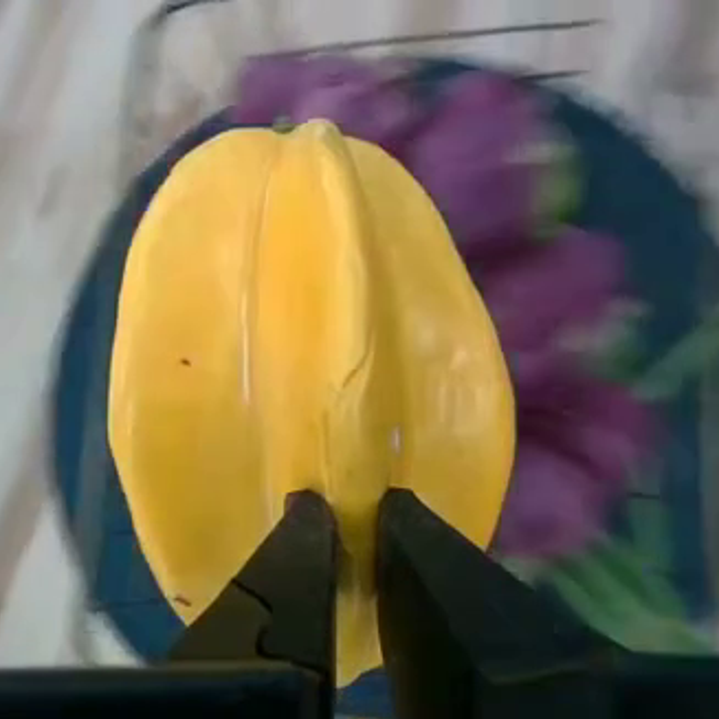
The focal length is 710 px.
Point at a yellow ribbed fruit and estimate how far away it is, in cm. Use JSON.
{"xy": [308, 372], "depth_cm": 10.9}
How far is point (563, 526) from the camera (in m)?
0.232
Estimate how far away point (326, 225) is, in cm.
10.9
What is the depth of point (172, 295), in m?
0.123
